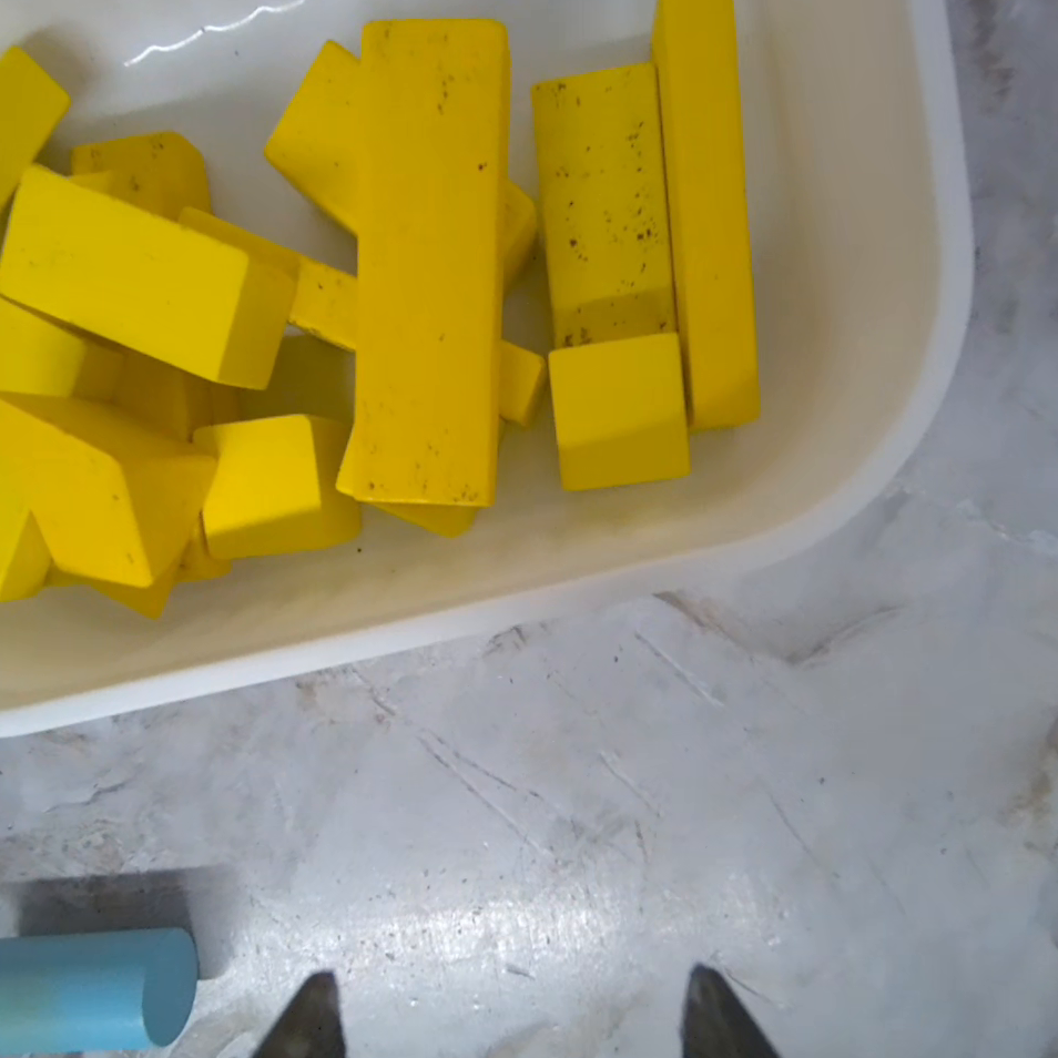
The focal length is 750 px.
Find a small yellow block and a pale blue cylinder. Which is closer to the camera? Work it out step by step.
Small yellow block: pixel (614, 380), depth ≈ 16.7 cm
Pale blue cylinder: pixel (75, 990), depth ≈ 20.7 cm
Compare the depths: 16.7 < 20.7
Closer: small yellow block
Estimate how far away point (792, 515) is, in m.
0.137
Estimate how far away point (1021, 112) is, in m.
0.183
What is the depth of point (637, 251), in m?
0.177
